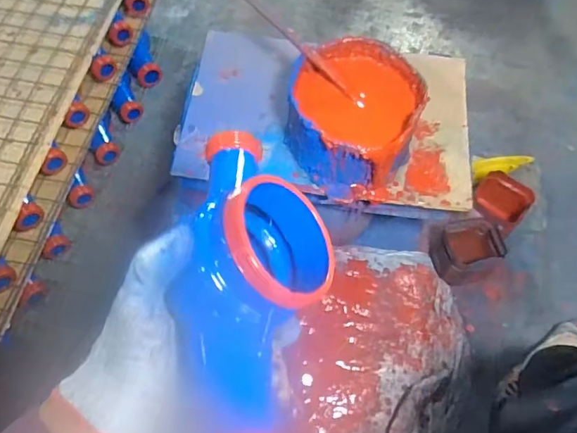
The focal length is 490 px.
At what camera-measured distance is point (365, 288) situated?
0.79 meters

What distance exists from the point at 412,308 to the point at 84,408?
0.58m

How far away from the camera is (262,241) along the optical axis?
357 mm

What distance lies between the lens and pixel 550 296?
80.1 centimetres

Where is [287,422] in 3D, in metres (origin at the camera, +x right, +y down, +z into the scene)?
(-0.001, 0.286, 0.690)

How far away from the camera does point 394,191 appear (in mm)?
611

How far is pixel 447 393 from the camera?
71.6cm

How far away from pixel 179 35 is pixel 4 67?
39.9 cm

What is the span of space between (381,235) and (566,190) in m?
0.35

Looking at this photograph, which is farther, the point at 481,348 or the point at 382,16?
the point at 382,16

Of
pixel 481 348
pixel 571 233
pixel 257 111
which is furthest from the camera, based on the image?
pixel 571 233

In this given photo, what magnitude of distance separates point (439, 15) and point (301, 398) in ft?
2.83

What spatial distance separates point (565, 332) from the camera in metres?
0.74

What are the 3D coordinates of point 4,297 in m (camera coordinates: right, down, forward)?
(-0.383, 0.109, 0.678)

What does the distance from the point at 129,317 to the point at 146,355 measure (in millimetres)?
27

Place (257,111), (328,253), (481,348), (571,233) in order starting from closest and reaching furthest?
1. (328,253)
2. (257,111)
3. (481,348)
4. (571,233)

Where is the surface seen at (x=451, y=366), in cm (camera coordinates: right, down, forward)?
(24.3, 22.3, 73.1)

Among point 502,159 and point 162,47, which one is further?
point 162,47

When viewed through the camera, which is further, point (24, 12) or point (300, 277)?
point (24, 12)

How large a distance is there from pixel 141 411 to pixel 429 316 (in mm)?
556

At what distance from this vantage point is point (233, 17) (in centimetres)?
108.1

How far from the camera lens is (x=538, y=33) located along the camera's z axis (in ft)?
3.53

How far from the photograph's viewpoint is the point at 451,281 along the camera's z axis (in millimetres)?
770
